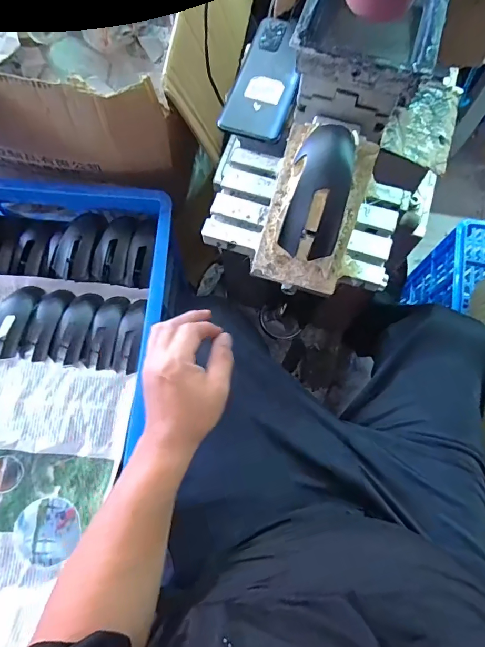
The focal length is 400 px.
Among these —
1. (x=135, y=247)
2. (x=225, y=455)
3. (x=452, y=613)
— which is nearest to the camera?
(x=452, y=613)

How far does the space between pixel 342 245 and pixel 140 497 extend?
1.026 ft

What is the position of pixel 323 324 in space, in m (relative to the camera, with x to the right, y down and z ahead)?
(0.212, 0.002, 1.046)

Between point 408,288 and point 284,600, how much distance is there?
0.924 meters

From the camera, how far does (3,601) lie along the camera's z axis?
520mm

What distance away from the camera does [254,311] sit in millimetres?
1003

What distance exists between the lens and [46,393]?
0.586 meters

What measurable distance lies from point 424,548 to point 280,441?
0.188m

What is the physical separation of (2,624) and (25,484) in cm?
16.4

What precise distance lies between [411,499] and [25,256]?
0.649 metres

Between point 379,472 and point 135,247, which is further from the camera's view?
point 135,247

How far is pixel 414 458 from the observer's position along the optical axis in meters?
0.502

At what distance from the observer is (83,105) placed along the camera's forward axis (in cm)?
49.1

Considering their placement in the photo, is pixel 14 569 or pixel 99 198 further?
pixel 99 198

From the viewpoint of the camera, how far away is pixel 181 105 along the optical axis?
522mm

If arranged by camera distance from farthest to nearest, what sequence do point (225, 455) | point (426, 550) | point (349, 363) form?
1. point (349, 363)
2. point (225, 455)
3. point (426, 550)

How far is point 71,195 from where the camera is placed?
24.89 inches

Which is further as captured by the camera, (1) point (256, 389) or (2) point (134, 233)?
(2) point (134, 233)

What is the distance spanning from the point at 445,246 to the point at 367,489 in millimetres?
647

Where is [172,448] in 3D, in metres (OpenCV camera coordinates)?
(-0.068, 0.122, 0.392)

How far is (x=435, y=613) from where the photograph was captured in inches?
12.36

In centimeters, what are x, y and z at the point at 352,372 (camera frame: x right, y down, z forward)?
(29.5, 13.2, 107.1)

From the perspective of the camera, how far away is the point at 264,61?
461mm
